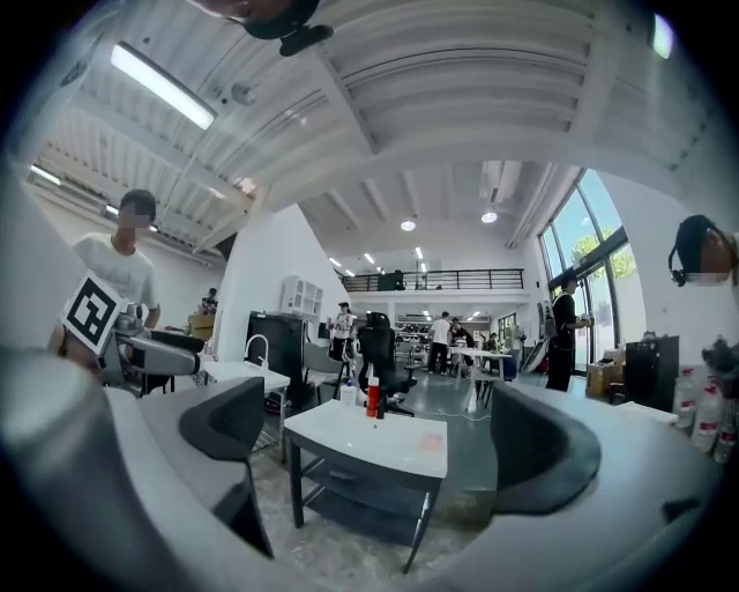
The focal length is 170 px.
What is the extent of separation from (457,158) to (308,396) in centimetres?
293.6

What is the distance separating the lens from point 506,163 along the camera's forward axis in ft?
10.513

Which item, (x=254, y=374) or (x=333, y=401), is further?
(x=254, y=374)

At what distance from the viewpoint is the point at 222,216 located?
2.365 m

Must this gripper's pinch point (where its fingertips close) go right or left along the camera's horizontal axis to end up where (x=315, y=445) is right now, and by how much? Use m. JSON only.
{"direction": "left", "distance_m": 0.218}

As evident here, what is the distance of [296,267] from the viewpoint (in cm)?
345.1

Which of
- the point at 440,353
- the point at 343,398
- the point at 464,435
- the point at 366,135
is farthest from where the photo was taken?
the point at 440,353

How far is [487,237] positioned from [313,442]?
8054 mm

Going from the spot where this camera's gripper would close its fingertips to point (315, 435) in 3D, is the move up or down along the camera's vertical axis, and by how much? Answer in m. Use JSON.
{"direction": "down", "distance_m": 0.545}

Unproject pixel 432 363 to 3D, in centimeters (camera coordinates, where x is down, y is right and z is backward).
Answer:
(188.1, 176.3, -463.2)

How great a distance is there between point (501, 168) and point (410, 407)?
5.911 meters

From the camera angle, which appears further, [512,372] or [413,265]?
[413,265]

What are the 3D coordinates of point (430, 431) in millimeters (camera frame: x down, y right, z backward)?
(645, 287, -694)

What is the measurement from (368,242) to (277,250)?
5344 millimetres

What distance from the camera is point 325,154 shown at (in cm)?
146.5

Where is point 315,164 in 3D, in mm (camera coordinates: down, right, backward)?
(-1420, -583, -1565)

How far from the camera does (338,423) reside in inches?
29.47

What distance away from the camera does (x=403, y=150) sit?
1.193 m

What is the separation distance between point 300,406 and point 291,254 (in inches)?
108.23

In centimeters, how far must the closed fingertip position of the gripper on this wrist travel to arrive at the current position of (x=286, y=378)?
150.8

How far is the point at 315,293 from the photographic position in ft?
12.421

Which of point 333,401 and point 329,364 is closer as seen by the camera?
point 333,401

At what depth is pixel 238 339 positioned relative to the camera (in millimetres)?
1642

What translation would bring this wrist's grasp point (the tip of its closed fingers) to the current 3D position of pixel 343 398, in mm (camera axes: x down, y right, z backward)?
(531, -147, -817)

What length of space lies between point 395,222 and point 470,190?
3397 millimetres

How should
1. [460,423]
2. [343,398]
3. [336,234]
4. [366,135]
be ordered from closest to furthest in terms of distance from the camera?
[343,398] → [366,135] → [460,423] → [336,234]

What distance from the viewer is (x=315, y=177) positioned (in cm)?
153.8
